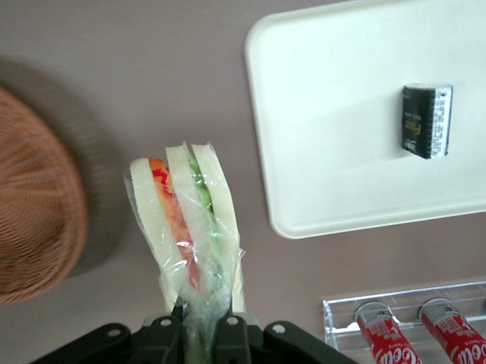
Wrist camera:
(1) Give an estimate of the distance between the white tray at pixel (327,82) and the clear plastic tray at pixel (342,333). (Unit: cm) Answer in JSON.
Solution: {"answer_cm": 38.1}
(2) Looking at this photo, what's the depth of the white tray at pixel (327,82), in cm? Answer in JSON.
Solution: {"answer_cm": 33.3}
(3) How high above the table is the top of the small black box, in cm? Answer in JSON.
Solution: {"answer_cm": 5.5}
